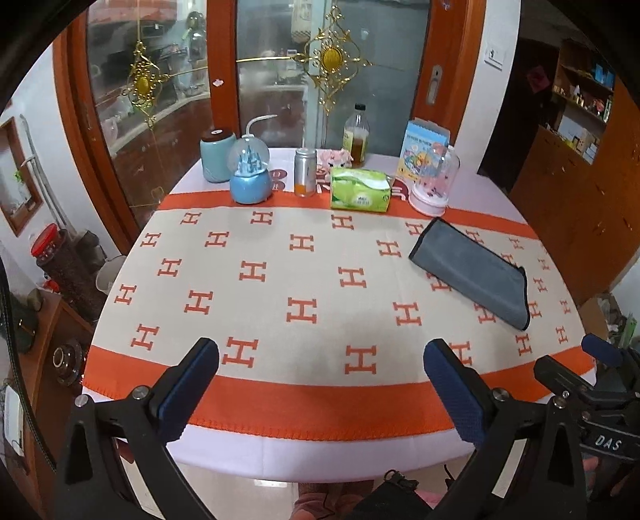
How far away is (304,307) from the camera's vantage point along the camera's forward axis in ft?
1.270

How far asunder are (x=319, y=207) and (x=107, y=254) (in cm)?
146.7

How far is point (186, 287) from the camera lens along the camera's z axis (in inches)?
15.52

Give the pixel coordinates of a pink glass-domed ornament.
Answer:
(434, 180)

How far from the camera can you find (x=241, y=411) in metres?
0.277

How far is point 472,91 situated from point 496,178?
8.512 ft

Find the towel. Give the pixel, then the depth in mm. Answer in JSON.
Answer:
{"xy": [472, 272], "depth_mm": 442}

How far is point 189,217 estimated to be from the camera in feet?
1.686

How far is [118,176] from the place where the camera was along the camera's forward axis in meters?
0.846

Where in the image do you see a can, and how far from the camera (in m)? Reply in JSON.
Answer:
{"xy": [305, 172], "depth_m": 0.535}

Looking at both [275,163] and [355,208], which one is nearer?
[355,208]

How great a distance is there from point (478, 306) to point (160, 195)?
1.302 meters

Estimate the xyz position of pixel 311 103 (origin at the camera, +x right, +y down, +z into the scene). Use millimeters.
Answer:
(-23, -571, 699)

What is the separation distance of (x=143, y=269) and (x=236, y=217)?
0.236m

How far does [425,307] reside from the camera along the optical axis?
400mm

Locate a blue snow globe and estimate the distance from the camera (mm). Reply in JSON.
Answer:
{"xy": [250, 173], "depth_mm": 504}

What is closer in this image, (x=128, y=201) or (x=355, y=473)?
(x=355, y=473)

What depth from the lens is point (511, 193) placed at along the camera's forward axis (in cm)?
179.8

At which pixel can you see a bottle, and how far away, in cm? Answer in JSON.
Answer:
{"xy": [358, 135], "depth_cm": 62.1}

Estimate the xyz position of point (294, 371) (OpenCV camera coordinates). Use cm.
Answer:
(-3.3, 13.9, 32.0)

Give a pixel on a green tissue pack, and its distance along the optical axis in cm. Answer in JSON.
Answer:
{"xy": [360, 193], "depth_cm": 51.7}

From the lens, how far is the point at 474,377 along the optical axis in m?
0.076

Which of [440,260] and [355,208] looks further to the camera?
[355,208]
